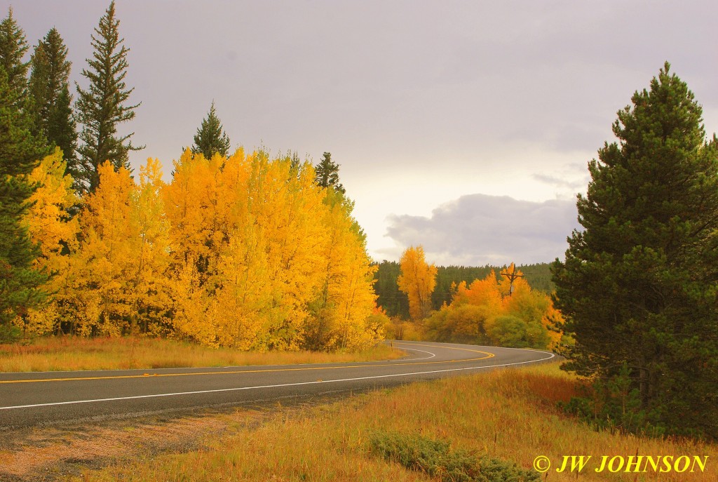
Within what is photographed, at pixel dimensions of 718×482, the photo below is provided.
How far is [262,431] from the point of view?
708cm

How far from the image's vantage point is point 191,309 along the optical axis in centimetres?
2295

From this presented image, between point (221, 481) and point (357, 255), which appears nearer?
point (221, 481)

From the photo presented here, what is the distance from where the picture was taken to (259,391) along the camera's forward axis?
447 inches

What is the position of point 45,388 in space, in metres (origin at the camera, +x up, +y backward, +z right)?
(-3.16, -9.73, -6.74)

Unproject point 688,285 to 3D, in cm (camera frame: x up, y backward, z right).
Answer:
(-100, -1028, 748)

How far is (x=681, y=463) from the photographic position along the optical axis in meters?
8.01

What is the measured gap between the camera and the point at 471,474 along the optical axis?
594cm

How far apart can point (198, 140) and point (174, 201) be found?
18037 mm

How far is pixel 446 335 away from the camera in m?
59.8

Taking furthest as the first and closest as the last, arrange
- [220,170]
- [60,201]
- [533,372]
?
[220,170]
[60,201]
[533,372]

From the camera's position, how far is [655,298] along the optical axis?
11.7 meters

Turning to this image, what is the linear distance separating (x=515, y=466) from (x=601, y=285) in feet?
22.8

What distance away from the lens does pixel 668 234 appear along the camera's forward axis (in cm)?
1081

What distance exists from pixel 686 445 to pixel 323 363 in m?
14.3

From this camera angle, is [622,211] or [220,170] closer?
[622,211]

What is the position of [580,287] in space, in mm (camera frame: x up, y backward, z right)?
(-1264, -12391, 6064)

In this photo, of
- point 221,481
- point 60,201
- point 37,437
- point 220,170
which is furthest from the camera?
point 220,170

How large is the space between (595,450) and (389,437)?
4198 mm

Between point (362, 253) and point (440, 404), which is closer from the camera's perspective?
point (440, 404)

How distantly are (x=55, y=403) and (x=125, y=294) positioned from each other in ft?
61.0

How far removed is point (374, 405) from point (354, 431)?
8.54 ft

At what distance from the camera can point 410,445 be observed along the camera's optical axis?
262 inches
